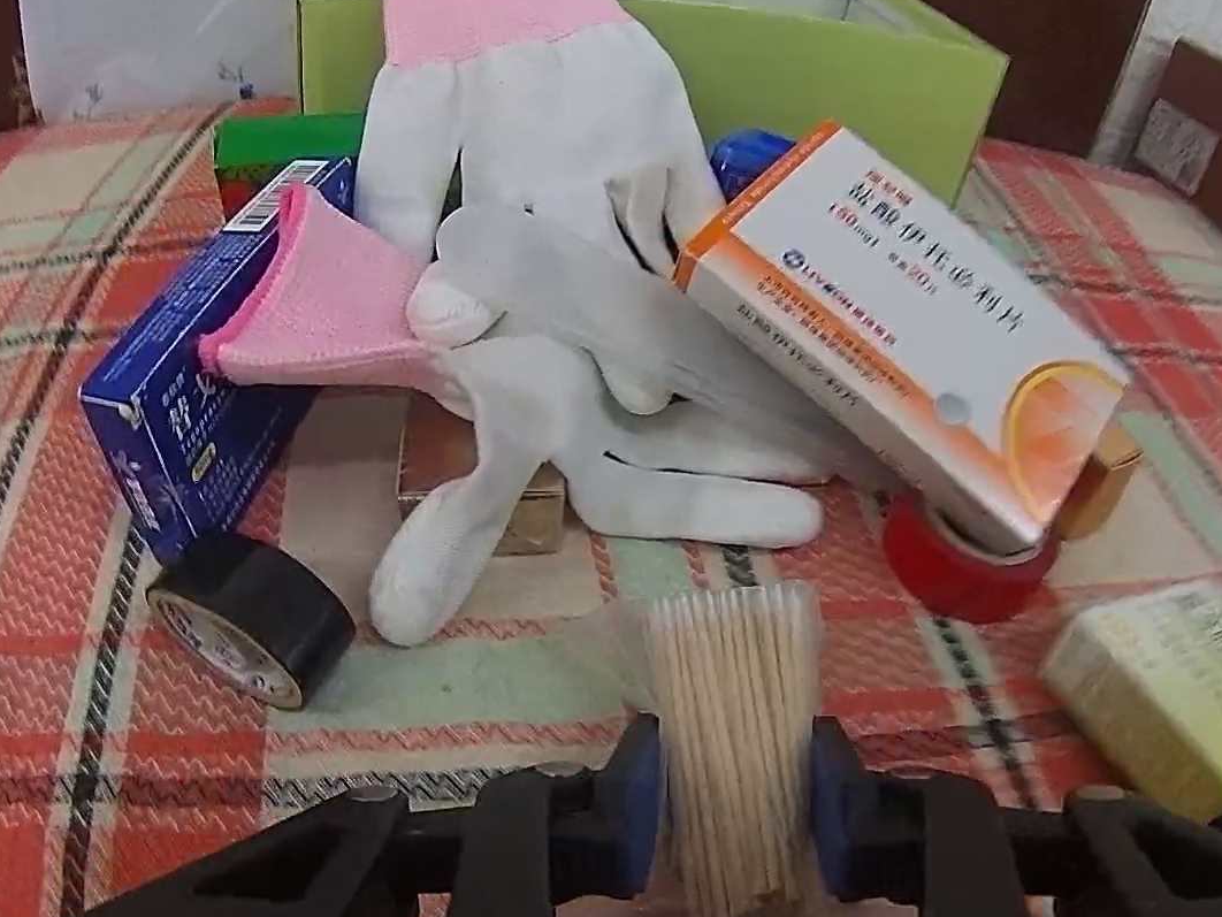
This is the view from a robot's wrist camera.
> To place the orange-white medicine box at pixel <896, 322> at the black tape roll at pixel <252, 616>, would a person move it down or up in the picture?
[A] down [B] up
[A]
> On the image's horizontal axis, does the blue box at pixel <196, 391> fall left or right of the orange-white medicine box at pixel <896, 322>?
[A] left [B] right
[A]
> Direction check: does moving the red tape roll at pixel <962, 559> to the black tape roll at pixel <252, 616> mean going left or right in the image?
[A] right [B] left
[B]
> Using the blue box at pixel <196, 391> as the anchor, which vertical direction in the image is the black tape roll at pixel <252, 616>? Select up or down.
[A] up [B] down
[B]
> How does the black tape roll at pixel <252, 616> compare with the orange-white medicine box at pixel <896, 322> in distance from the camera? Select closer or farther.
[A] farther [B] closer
[B]
